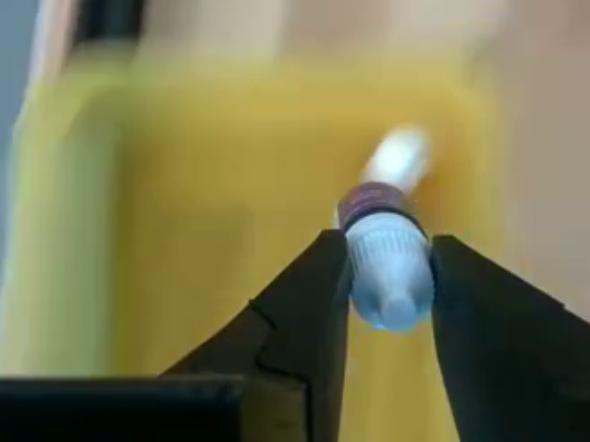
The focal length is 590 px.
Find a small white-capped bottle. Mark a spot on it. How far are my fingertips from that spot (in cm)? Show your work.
Where the fingertips would meet: at (389, 258), depth ~ 11.0 cm
Small white-capped bottle: at (388, 246), depth ~ 10.4 cm
Ahead = object depth - fingertip depth = 10.4 - 11.0 = -0.6 cm
Right of the fingertips ~ -0.1 cm
Down from the fingertips ~ -0.3 cm
Total distance = sqrt(ahead**2 + right**2 + down**2) = sqrt((-0.6)**2 + (-0.1)**2 + (-0.3)**2) = 0.7 cm
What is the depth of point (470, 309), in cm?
8.0
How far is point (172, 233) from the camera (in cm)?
21.8
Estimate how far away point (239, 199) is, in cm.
21.9
